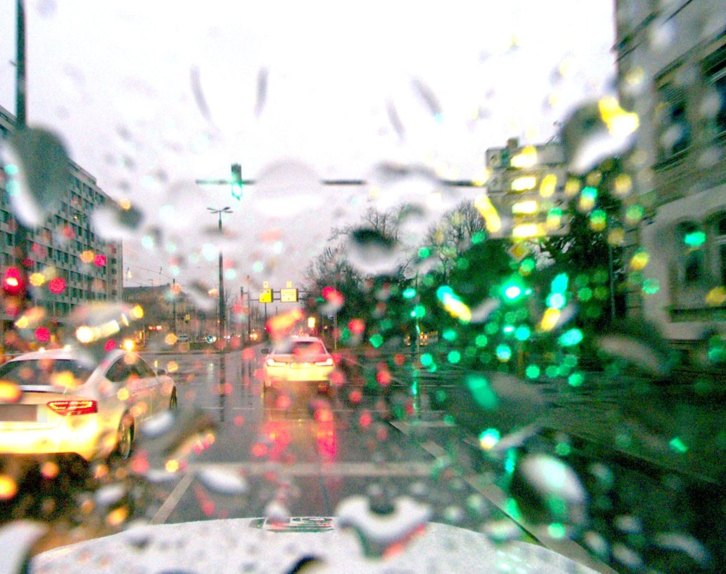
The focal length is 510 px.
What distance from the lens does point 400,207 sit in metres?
13.4

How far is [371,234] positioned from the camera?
6871 cm

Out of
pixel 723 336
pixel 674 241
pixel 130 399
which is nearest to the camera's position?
pixel 130 399

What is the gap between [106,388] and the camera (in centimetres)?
519

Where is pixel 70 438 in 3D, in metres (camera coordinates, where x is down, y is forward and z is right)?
(1.45, 4.50, -2.86)

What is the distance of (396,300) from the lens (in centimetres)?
6056

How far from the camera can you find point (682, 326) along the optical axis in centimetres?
1393

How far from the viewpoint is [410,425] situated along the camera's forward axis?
8.63 m

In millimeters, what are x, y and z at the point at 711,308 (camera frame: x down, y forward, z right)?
(544, 13022, 7704)

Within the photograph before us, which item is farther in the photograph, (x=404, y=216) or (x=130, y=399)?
(x=404, y=216)

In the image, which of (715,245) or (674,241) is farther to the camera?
(674,241)

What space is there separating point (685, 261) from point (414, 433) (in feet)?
32.0

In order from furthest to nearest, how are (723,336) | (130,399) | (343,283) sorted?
(343,283) → (723,336) → (130,399)

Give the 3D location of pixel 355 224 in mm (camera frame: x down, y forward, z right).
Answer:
(-8175, 69930, -1760)

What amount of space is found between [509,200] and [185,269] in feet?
117

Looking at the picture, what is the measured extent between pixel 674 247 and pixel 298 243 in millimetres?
53161

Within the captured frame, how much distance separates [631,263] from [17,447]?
12505mm

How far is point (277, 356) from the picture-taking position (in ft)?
39.2

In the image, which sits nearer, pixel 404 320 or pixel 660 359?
pixel 660 359

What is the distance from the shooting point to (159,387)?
24.1 ft

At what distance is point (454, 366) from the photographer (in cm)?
1319

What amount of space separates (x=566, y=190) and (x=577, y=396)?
4.72 meters

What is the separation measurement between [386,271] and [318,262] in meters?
9.69
